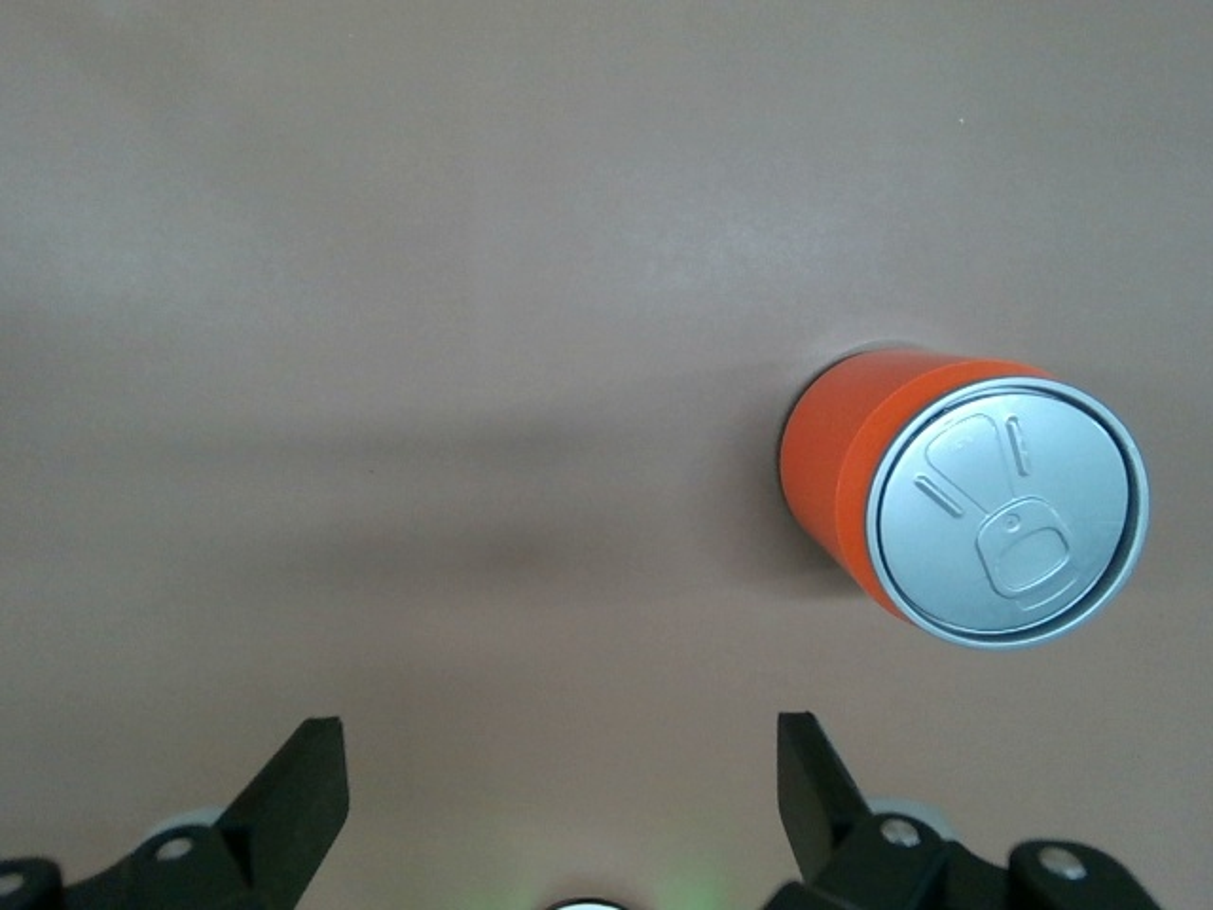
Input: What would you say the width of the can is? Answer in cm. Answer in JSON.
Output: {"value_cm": 16.7}
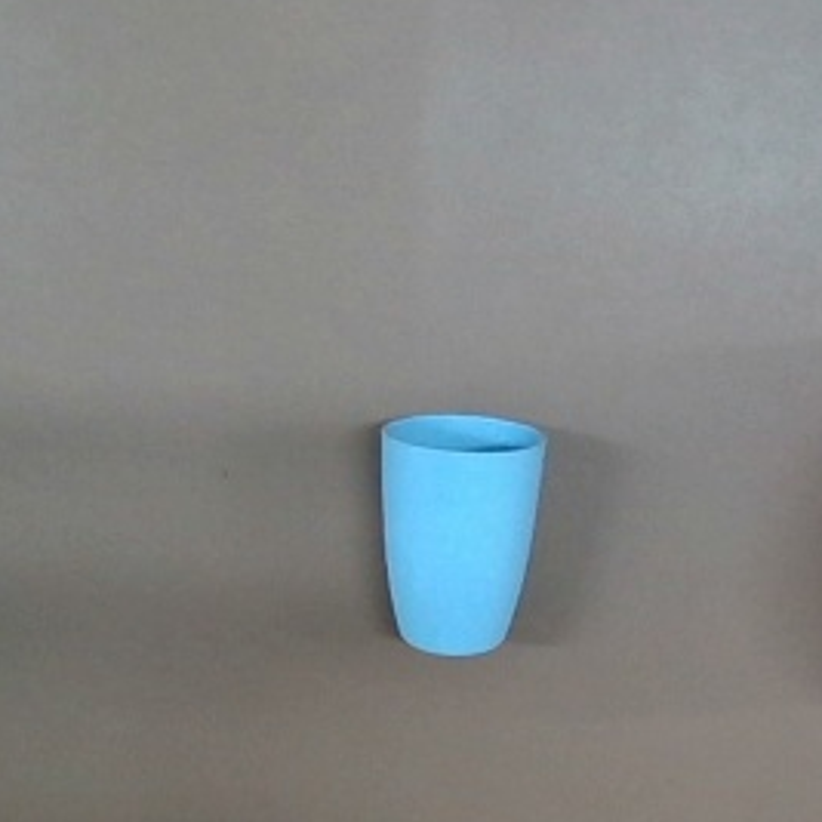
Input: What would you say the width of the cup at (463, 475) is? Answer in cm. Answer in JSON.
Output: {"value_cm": 7.0}
